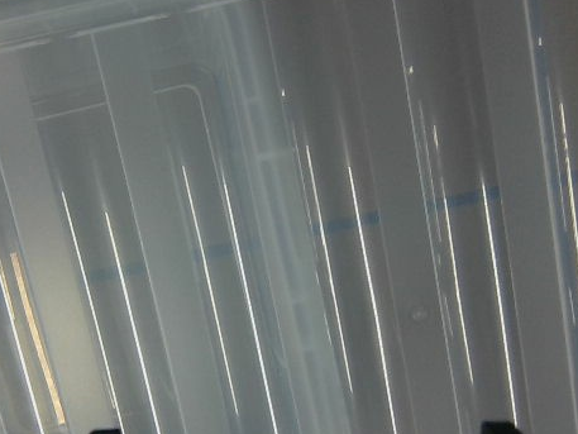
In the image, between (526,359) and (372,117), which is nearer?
(372,117)

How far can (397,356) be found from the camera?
1.050 feet

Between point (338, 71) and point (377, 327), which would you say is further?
point (377, 327)

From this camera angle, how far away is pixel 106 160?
30.4cm

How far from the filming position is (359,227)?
30.8 cm

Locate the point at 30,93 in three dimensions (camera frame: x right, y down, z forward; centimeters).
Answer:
(-13.2, -6.4, 29.5)

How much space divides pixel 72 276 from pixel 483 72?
0.238 metres

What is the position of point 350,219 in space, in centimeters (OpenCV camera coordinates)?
(3.2, 0.1, 30.7)

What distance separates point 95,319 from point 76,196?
0.225 feet

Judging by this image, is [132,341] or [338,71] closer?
[338,71]

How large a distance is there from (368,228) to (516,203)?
7.6cm

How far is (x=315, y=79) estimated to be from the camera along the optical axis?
29.6 cm

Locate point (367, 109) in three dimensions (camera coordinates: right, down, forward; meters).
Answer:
(0.039, -0.054, 0.299)

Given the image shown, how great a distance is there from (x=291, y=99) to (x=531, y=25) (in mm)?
121

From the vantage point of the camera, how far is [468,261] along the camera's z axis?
31.3 centimetres

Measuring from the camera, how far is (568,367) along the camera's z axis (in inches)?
12.69

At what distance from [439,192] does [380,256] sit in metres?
0.044

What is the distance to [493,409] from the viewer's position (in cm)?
32.6

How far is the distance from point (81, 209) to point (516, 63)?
9.18 inches

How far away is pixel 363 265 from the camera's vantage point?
31.1 cm

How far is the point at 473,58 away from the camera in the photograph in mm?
296
